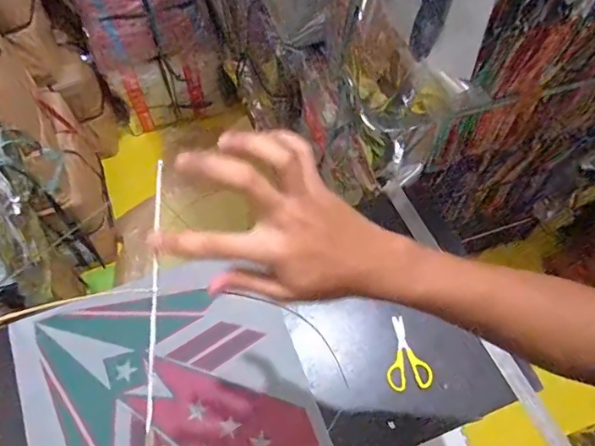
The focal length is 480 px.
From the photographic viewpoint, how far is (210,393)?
0.73 m

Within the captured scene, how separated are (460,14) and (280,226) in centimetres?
36.3

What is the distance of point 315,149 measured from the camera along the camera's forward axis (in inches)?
45.76

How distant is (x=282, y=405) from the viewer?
2.398ft

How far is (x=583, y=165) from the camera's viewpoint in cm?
113.9

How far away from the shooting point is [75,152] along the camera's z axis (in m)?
1.41

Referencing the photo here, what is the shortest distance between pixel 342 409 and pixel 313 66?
0.71m

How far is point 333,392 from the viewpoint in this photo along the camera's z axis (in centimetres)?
73.9

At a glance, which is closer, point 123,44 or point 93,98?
point 123,44

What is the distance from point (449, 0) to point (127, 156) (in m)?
1.38

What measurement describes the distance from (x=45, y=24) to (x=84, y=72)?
0.20 metres

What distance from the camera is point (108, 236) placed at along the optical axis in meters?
1.53

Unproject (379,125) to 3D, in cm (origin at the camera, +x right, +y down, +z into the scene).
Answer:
(13.8, -16.4, 80.2)

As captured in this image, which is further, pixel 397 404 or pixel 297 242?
pixel 397 404

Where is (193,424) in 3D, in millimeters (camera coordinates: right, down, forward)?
(-154, 300, 712)

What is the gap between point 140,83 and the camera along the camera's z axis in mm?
1587

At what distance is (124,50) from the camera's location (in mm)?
1437

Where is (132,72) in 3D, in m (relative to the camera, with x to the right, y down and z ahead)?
(-0.534, -0.487, 1.542)

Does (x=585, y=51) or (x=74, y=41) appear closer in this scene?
(x=585, y=51)

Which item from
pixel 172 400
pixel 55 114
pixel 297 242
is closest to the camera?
pixel 297 242

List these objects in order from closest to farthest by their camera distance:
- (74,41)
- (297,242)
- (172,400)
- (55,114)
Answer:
(297,242) < (172,400) < (55,114) < (74,41)

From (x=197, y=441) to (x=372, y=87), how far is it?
1.984ft

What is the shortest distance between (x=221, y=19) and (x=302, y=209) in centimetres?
133.3
